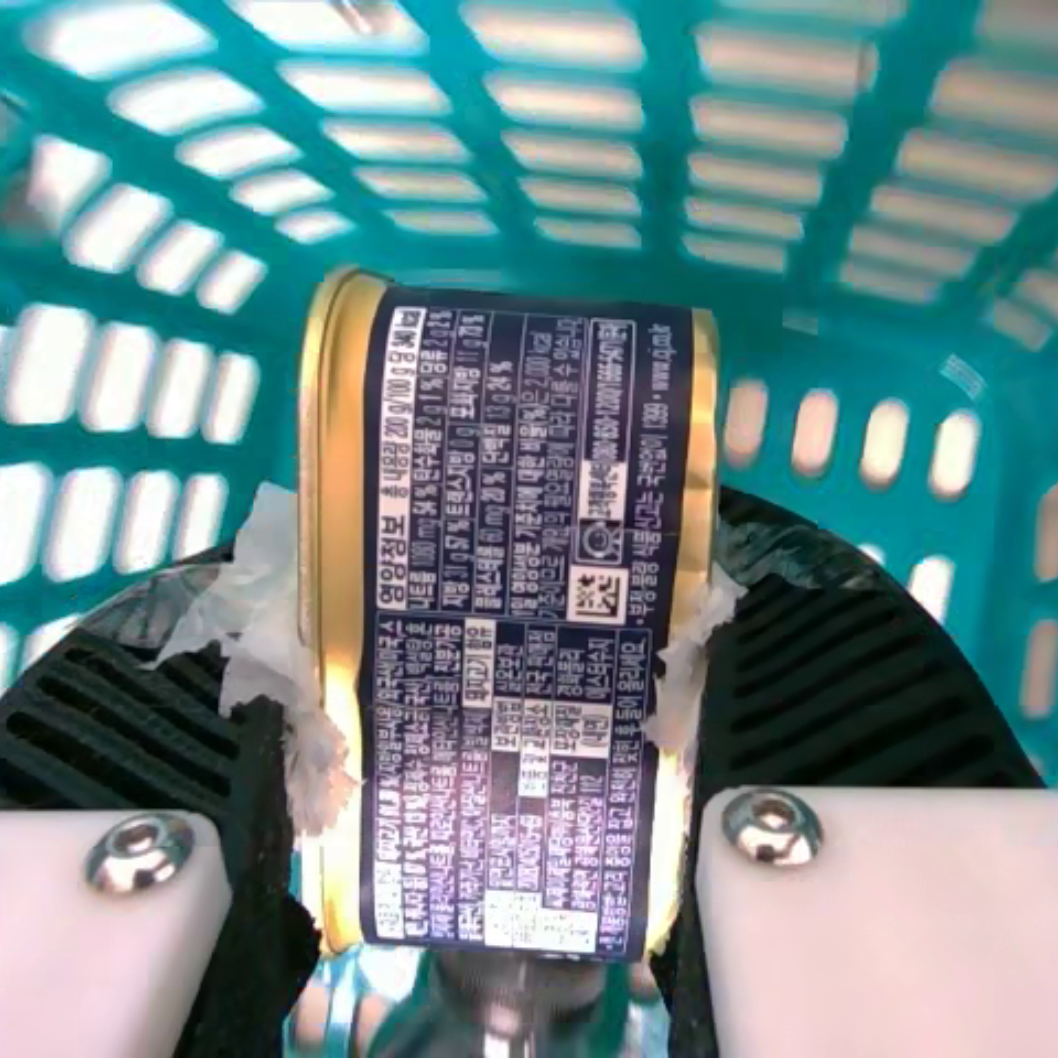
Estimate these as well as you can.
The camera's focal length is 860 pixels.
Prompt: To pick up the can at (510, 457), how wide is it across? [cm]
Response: 4.6 cm

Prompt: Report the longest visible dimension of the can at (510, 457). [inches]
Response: 3.2 in

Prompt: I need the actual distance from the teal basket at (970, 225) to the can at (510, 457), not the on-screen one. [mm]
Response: 111 mm

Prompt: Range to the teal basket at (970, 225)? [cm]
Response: 15.8 cm

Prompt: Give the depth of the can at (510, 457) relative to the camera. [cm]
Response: 9.9 cm

